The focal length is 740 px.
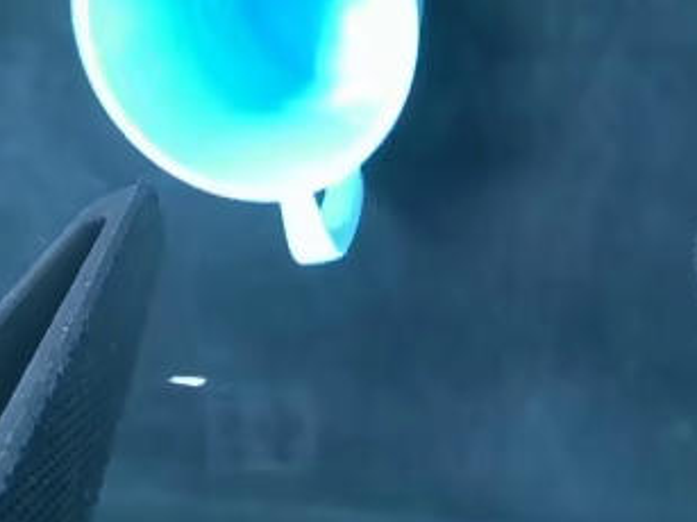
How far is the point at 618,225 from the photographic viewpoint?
26.5cm

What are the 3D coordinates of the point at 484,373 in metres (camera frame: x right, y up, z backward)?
(0.056, -0.046, -0.300)

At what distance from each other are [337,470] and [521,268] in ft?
0.421

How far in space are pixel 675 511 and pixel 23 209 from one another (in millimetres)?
302

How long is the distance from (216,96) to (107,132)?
8.0 cm

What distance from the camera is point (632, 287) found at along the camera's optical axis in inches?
10.79

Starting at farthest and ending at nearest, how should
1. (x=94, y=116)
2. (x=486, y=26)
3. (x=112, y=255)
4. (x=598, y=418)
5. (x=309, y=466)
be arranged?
(x=309, y=466)
(x=598, y=418)
(x=94, y=116)
(x=486, y=26)
(x=112, y=255)

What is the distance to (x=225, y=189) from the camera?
178mm

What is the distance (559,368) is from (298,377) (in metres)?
0.108

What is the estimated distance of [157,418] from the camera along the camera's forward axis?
13.16 inches

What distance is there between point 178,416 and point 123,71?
0.636 feet

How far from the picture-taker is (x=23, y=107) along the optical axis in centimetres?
27.7

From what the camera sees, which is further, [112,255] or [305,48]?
[305,48]

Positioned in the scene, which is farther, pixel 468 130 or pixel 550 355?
pixel 550 355

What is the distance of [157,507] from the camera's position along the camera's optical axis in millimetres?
358

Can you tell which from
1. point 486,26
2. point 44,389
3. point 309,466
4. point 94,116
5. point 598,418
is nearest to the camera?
point 44,389

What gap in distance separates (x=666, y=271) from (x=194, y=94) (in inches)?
7.09

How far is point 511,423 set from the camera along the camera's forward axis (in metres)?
0.309

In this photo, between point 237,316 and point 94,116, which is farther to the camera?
point 237,316

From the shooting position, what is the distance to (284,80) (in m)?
0.256

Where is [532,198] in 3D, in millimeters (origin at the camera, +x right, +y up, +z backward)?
(67, 23, -266)

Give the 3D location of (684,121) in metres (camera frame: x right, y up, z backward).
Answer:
(0.115, 0.048, -0.246)

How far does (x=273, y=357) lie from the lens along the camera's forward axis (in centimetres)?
31.2
